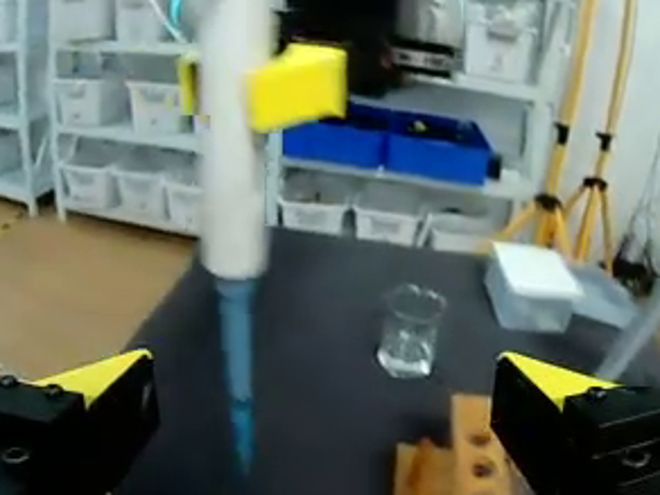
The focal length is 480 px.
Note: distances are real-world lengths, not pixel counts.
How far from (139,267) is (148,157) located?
66.5 centimetres

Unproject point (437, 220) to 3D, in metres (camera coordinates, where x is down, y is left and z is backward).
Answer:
(-0.118, -0.483, -2.113)

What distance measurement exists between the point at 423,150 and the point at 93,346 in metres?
1.430

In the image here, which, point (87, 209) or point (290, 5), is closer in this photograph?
point (290, 5)

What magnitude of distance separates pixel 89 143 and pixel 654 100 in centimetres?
313.4

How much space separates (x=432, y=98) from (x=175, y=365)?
6.947ft

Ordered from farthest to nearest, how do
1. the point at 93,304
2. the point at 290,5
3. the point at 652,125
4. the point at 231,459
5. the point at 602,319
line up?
the point at 652,125 → the point at 93,304 → the point at 602,319 → the point at 231,459 → the point at 290,5

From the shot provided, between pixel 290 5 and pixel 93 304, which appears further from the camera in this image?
pixel 93 304

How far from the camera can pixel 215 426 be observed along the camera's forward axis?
41.6 cm

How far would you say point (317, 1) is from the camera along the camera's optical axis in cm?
23.0

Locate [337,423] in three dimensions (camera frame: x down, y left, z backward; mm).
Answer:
(170, -8, -437)

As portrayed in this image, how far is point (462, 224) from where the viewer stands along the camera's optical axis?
2.161 m

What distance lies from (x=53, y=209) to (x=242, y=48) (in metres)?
2.778

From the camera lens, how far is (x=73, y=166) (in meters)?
2.163

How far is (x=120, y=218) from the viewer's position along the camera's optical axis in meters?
2.224

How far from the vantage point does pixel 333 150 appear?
6.133 feet

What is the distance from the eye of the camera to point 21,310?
161.9 cm

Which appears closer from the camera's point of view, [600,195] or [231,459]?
[231,459]

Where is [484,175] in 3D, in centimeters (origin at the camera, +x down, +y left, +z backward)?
(-27.8, -61.5, -180.8)

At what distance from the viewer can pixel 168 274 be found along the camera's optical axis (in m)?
2.017

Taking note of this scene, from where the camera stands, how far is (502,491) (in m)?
0.275

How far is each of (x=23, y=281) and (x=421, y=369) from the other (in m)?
1.925

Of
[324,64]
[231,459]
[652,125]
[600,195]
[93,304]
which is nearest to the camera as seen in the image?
[324,64]
